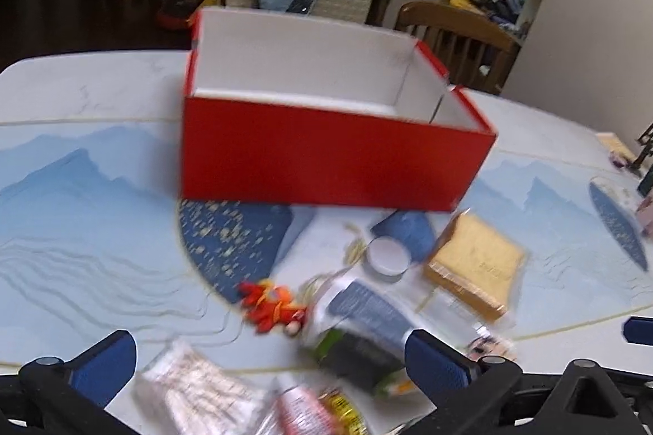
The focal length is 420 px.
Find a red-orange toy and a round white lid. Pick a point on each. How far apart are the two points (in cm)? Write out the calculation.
Red-orange toy: pixel (273, 306), depth ≈ 29.1 cm
Round white lid: pixel (386, 256), depth ≈ 34.3 cm
Offset in the image plane ≈ 10.1 cm
Depth offset = 34.3 - 29.1 = 5.2 cm
Distance = √(offset in the image plane² + depth offset²) = √(10.1² + 5.2²) = 11.4 cm
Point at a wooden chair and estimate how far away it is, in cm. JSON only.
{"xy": [455, 29], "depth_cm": 105.8}
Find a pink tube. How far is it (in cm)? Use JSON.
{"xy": [298, 412], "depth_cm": 23.1}
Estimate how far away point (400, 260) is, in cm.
34.2
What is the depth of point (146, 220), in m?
0.343
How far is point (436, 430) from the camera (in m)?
0.066
